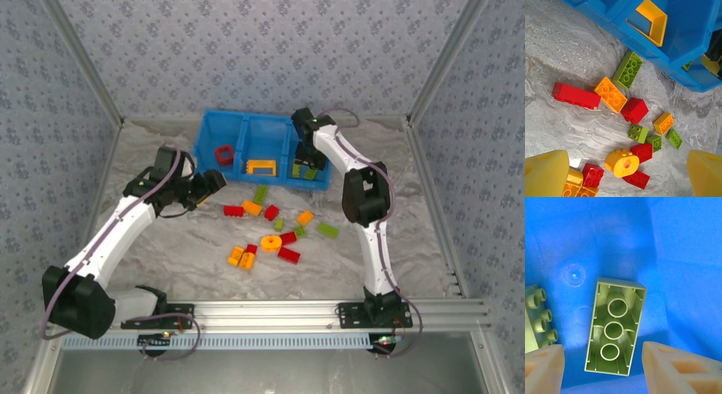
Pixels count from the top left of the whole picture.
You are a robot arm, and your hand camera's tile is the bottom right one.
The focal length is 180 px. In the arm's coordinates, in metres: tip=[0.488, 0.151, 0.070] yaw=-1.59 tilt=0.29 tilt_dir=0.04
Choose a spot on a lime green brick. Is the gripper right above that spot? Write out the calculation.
Lime green brick: pixel (615, 327)
Going straight down, the gripper lands at: (603, 332)
Offset right in the image: about 0.009 m
Offset up in the image: about 0.001 m
Image right, in the arm's axes = (cos(yaw), sin(yaw)) = (cos(-1.59), sin(-1.59)) = (-0.019, -1.000)
Image up, in the arm's axes = (-sin(yaw), cos(yaw)) = (1.000, -0.019)
Move = offset right * image right + offset up * image up = 0.009 * (-0.019, -1.000) + 0.001 * (1.000, -0.019) = (0.001, -0.009) m
Goal = tip + move = (0.488, 0.151) + (0.001, -0.009) = (0.489, 0.142) m
Length of the move = sqrt(0.001^2 + (-0.009)^2) = 0.009 m
Lined up (within 0.02 m)? 0.009 < 0.02, so yes
